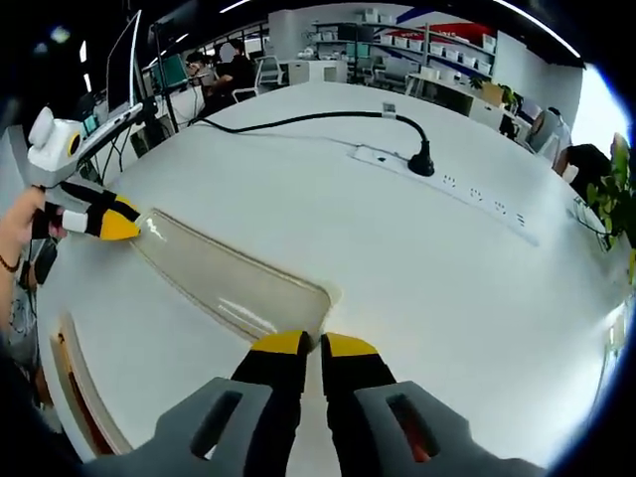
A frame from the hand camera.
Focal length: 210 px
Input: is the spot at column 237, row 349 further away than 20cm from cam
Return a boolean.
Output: False
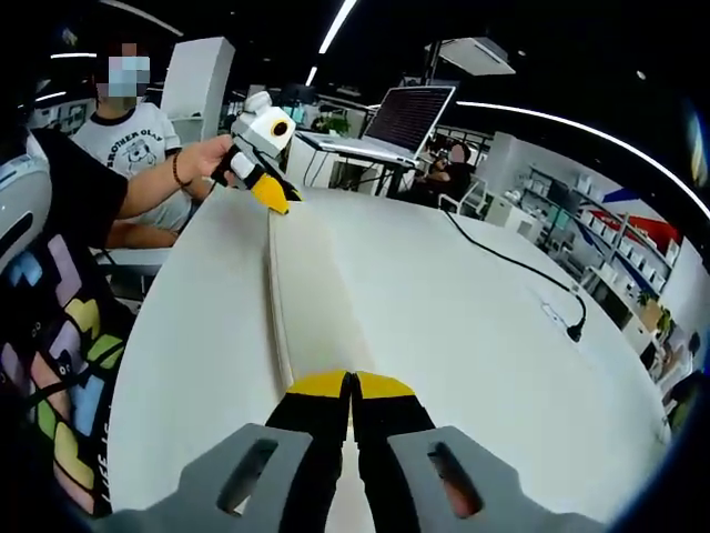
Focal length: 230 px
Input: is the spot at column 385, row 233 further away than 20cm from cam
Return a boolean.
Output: True
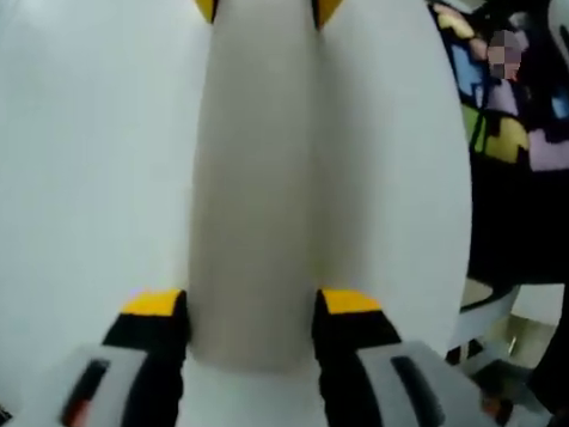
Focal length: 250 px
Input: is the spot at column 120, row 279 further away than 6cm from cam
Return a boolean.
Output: True
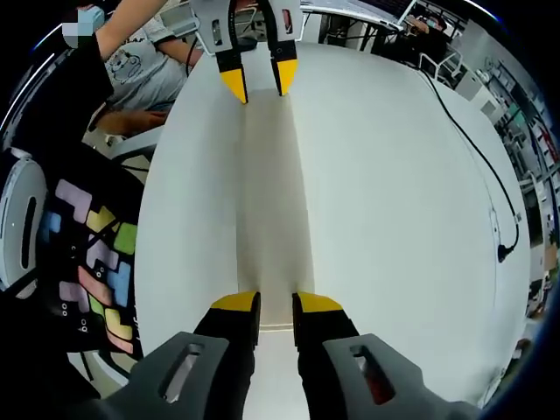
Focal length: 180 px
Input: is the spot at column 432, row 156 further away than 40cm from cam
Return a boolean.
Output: False
